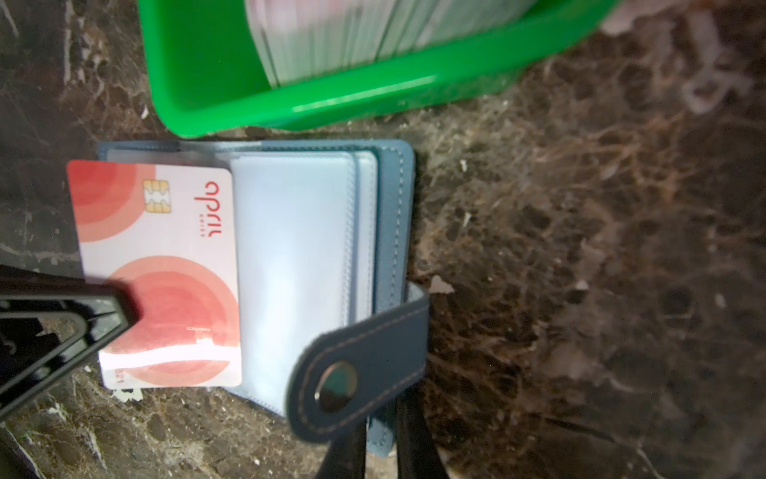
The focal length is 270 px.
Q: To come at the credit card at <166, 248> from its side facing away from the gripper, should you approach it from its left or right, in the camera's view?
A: Left.
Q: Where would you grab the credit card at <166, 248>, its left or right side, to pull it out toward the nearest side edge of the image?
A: Left.
